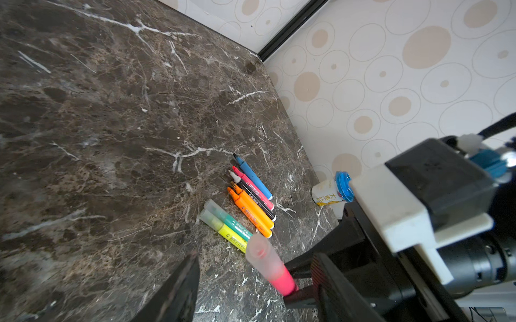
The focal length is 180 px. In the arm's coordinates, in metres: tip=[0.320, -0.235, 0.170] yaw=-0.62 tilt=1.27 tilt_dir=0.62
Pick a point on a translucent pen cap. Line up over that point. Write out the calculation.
Translucent pen cap: pixel (262, 256)
Where the gripper would land: (141, 285)
Offset right in the picture ≈ 0.013 m
Offset up in the picture ≈ 0.006 m
Picture right, in the arm's axes = (cos(yaw), sin(yaw)) = (cos(-0.62), sin(-0.62)) = (0.814, -0.581)
Picture up, in the arm's axes = (-sin(yaw), cos(yaw)) = (0.581, 0.814)
Move = offset right × picture right + offset up × picture up = 0.013 × (0.814, -0.581) + 0.006 × (0.581, 0.814) = (0.014, -0.003) m
New position = tip + move = (0.320, -0.235) + (0.014, -0.003) = (0.334, -0.238) m
Distance to move = √(0.014² + (-0.003)²) = 0.014 m
Lined up before the move (within 0.02 m)? 0.014 < 0.02, so yes
